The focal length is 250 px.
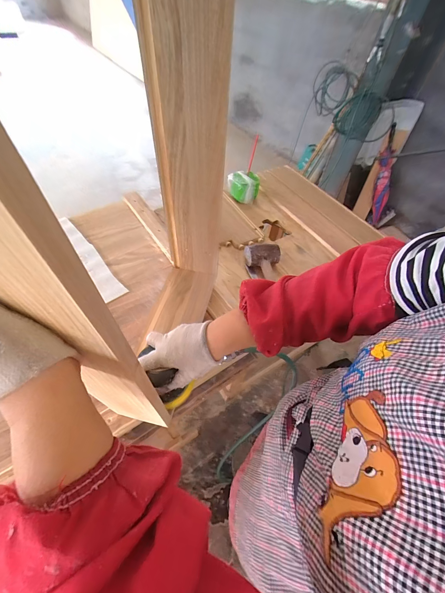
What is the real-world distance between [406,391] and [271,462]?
267mm

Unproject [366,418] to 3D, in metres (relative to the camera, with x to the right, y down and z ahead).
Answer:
(0.121, 0.102, 0.213)

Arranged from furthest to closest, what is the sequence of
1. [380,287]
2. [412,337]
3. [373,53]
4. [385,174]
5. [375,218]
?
[375,218], [385,174], [373,53], [380,287], [412,337]

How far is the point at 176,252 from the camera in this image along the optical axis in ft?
2.04

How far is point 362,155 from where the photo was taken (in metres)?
2.07

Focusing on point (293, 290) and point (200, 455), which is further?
point (200, 455)

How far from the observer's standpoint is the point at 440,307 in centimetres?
22.5

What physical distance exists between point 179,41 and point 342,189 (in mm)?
2472

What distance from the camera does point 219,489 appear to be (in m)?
1.12

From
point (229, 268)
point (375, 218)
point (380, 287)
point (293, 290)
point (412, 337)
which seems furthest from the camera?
point (375, 218)

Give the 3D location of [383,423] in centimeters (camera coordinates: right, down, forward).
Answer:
(12.4, 9.8, 19.6)

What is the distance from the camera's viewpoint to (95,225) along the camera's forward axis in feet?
2.68

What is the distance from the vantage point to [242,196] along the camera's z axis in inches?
39.85

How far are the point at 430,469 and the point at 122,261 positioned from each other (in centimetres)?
72.0

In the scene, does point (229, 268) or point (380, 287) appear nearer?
point (380, 287)

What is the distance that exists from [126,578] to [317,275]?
0.32 metres

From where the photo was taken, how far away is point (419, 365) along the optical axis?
0.20 m

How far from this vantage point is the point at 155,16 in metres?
0.30

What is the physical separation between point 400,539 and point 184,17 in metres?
0.51

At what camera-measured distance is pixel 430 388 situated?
173mm

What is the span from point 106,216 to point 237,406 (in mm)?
1076

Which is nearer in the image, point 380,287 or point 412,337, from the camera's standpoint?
point 412,337

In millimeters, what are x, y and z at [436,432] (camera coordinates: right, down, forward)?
(128, 81, 152)
